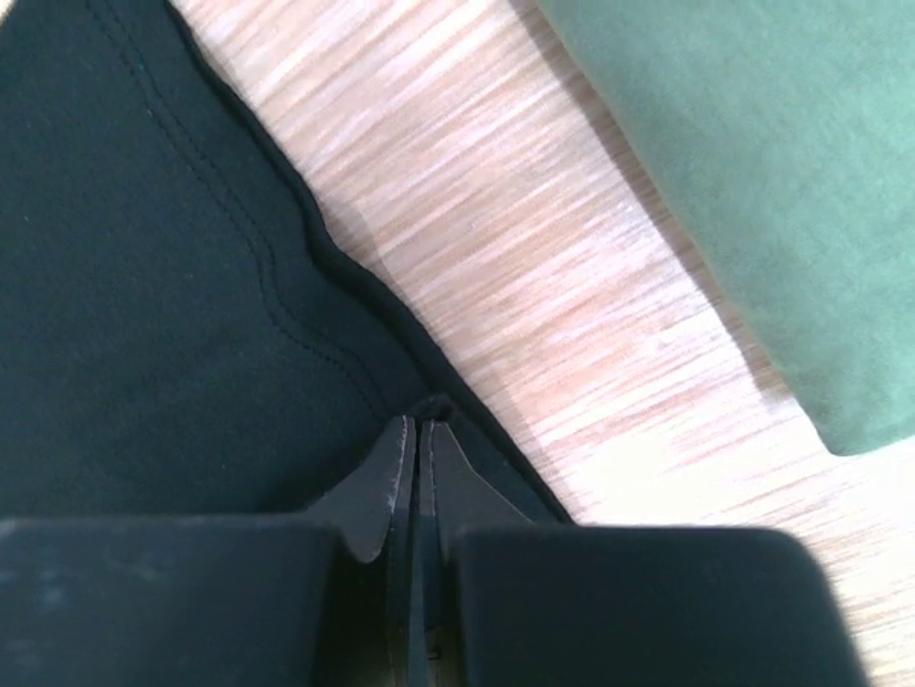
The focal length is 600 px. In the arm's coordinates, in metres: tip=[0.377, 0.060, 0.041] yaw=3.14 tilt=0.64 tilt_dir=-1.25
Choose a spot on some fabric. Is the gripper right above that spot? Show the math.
Fabric: at (163, 344)
Where the gripper would land: (439, 406)
Error right in the image ≈ -0.086 m
Error up in the image ≈ 0.015 m
Image right, in the arm's axes = (cos(yaw), sin(yaw)) = (cos(3.14), sin(3.14)) = (-1.000, 0.002)
Image up, in the arm's axes = (-sin(yaw), cos(yaw)) = (-0.002, -1.000)
Move = error right × image right + error up × image up = -0.086 × (-1.000, 0.002) + 0.015 × (-0.002, -1.000) = (0.086, -0.015) m
Goal = tip + move = (0.377, 0.060) + (0.086, -0.015) = (0.463, 0.045) m
Length of the move = √(0.086² + (-0.015)²) = 0.087 m
Lined up (within 0.02 m)? 0.087 ≥ 0.02, so no
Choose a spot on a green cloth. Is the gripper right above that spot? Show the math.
Green cloth: at (764, 110)
Where the gripper would land: (439, 406)
Error right in the image ≈ 0.067 m
Error up in the image ≈ 0.074 m
Image right, in the arm's axes = (cos(yaw), sin(yaw)) = (cos(3.14), sin(3.14)) = (-1.000, 0.002)
Image up, in the arm's axes = (-sin(yaw), cos(yaw)) = (-0.002, -1.000)
Move = error right × image right + error up × image up = 0.067 × (-1.000, 0.002) + 0.074 × (-0.002, -1.000) = (-0.067, -0.074) m
Goal = tip + move = (0.377, 0.060) + (-0.067, -0.074) = (0.310, -0.014) m
Length of the move = √((-0.067)² + (-0.074)²) = 0.100 m
Lined up (within 0.02 m)? 0.100 ≥ 0.02, so no
